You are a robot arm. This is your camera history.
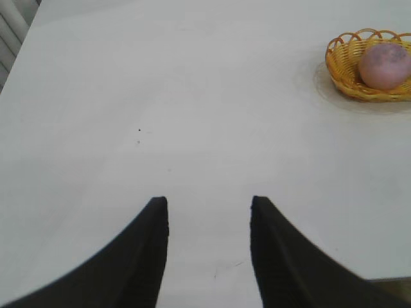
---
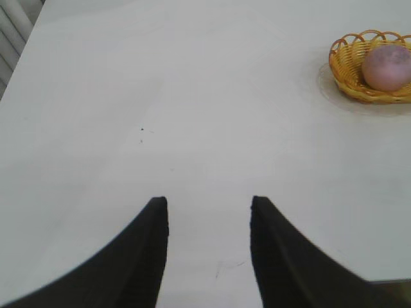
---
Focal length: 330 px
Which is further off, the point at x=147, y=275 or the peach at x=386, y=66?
the peach at x=386, y=66

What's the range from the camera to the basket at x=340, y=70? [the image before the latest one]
45.1 cm

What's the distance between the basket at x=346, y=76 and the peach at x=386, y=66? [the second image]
4.9 cm

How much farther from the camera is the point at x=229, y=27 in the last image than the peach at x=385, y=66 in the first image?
12.6 cm

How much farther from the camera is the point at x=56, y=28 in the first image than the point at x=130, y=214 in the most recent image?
18.1 cm

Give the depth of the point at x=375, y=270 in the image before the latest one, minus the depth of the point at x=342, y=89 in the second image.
-12.0 cm

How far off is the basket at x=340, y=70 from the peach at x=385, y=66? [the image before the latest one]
5.5 cm

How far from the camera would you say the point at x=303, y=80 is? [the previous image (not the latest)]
47.0 cm

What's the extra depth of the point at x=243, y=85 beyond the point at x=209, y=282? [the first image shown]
15.1 cm

